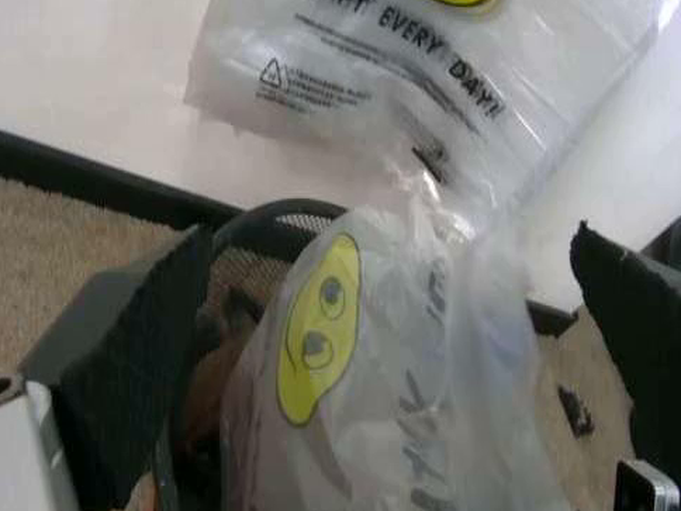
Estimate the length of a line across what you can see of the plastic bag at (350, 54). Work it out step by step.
Real size ≈ 33.9 cm
Edge pixels: (194, 54), (639, 54)
Size in the image = 639 − 194 = 445 px
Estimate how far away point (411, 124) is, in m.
0.457
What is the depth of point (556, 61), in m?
0.378
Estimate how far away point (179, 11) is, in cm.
41.2
